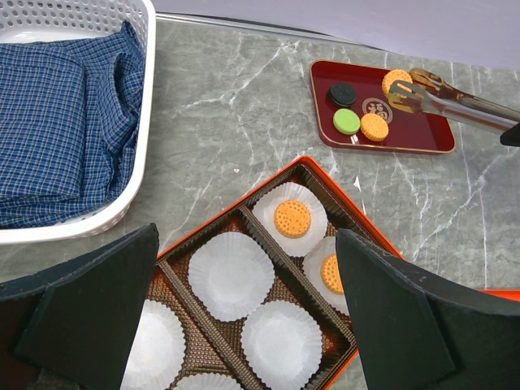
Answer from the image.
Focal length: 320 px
Is the gripper opening of 2 cm too narrow to fit around the black cookie? Reply YES or NO.
Answer:
YES
left or right: which way must the folded blue checked cloth seen at (x=56, y=122) shift to be centred horizontally in the frame?
Answer:
Right
Along the horizontal axis of the image, is the folded blue checked cloth seen at (x=56, y=122) left or right of the black cookie?
Answer:
Left
Can you tell whether the folded blue checked cloth seen at (x=56, y=122) is farther from the camera or closer to it than the black cookie?
Answer:
Closer
